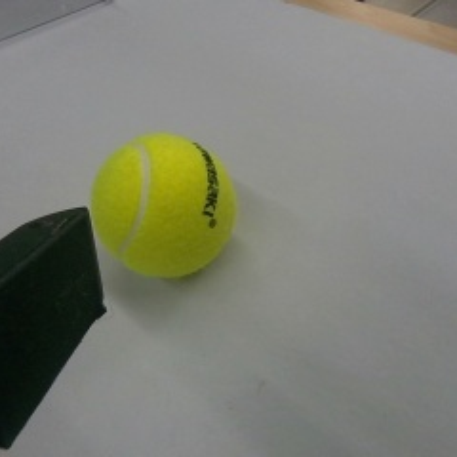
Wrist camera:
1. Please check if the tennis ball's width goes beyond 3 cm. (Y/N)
Y.
